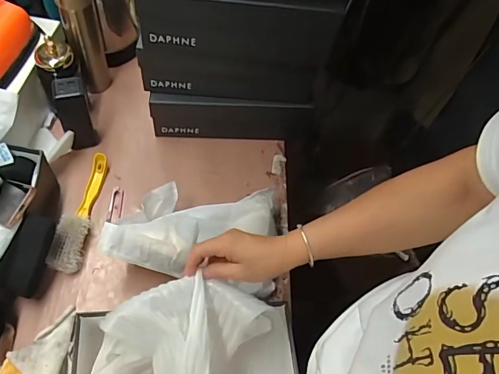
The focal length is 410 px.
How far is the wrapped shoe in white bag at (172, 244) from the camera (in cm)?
68.2
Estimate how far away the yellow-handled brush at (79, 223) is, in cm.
72.9
